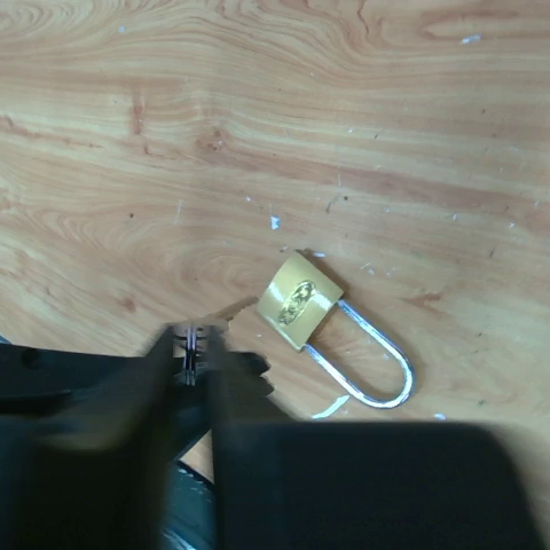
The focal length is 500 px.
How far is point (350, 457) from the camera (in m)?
0.032
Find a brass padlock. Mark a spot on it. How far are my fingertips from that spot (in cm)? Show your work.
Where the fingertips would meet: at (193, 337), depth ~ 14.9 cm
Brass padlock: at (300, 297), depth ~ 33.1 cm
Ahead = object depth - fingertip depth = 33.1 - 14.9 = 18.2 cm
Right of the fingertips ~ 6.5 cm
Down from the fingertips ~ -0.3 cm
Straight-line distance = sqrt(ahead**2 + right**2 + down**2) = sqrt(18.2**2 + 6.5**2 + (-0.3)**2) = 19.3 cm
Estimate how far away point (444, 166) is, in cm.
28.5
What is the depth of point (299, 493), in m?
0.031
